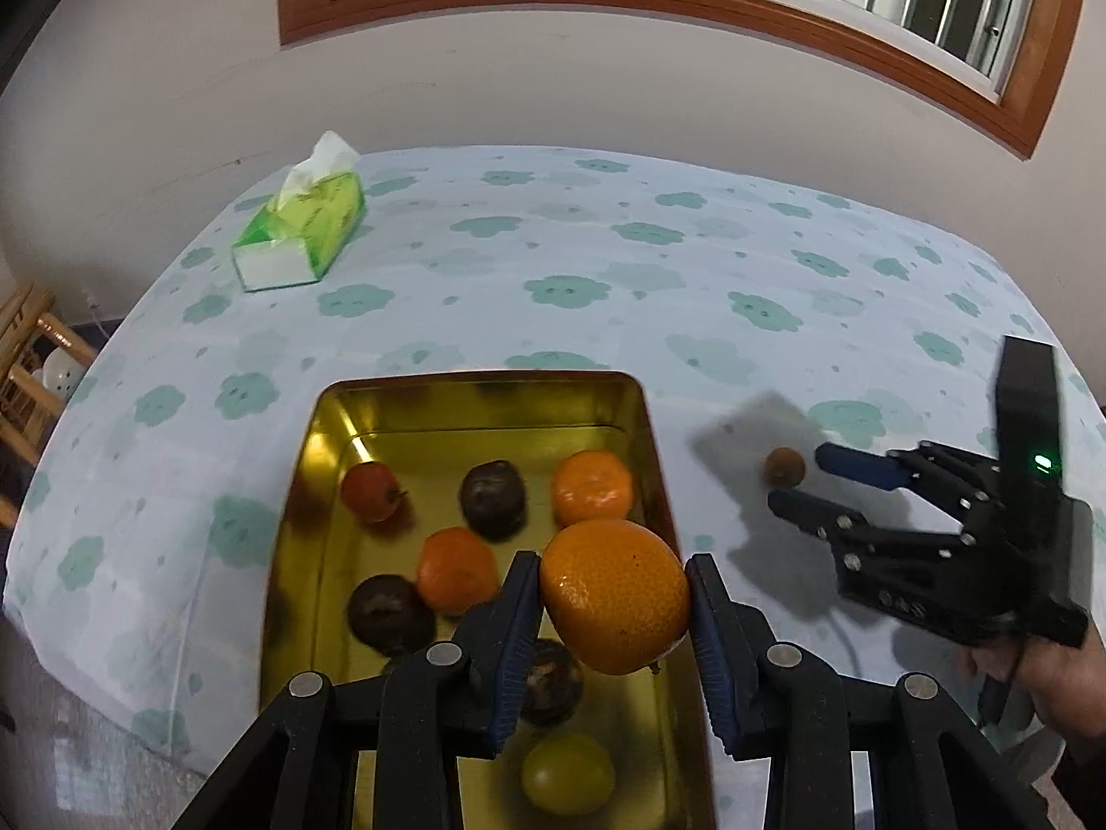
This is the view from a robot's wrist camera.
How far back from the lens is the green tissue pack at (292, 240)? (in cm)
About 30.6 cm.

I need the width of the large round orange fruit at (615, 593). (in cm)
Best guess: 3.3 cm.

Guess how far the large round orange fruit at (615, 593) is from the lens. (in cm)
Somewhere near 9.9 cm.

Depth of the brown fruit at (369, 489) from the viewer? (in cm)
About 21.2 cm from the camera.

